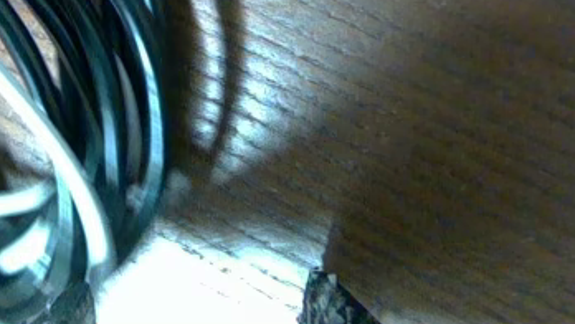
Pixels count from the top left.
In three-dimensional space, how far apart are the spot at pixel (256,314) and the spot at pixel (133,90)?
Around 5.1 centimetres.
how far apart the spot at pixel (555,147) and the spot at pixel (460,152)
Approximately 1.3 centimetres.
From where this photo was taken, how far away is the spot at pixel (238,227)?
Looks like 10.4 centimetres.
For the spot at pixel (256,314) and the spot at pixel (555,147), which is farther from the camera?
The spot at pixel (256,314) is further.
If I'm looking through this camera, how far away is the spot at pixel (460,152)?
It's about 9.2 centimetres away.
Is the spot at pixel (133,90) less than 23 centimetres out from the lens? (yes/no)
Yes.
